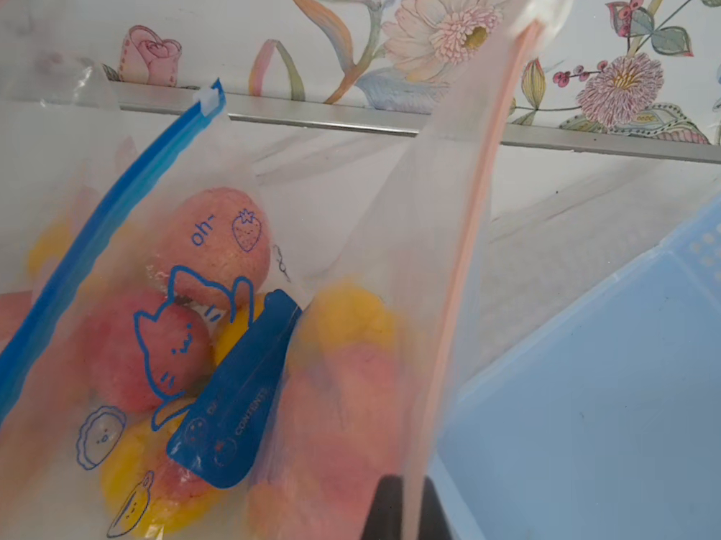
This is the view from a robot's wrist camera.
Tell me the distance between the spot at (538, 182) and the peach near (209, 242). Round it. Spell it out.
Twelve inches
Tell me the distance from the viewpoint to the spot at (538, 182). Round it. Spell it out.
Seventeen inches
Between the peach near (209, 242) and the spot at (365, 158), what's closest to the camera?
The peach near (209, 242)
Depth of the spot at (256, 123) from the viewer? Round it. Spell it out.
Sixteen inches
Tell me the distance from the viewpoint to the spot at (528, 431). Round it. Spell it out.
Thirteen inches
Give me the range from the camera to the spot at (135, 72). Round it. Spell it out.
Sixteen inches
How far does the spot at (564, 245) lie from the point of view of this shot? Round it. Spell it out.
Sixteen inches
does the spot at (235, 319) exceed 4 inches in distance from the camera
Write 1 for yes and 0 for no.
1
